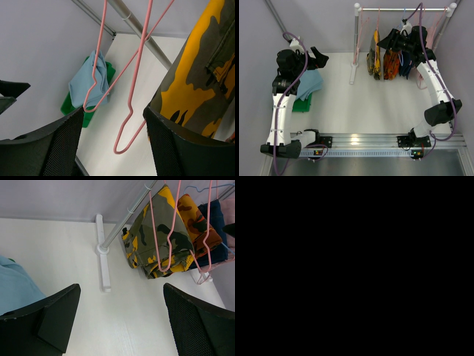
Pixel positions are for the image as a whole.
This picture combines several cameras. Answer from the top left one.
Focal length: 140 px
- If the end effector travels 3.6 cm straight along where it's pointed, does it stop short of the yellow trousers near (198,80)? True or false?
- true
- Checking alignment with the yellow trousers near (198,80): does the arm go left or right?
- right
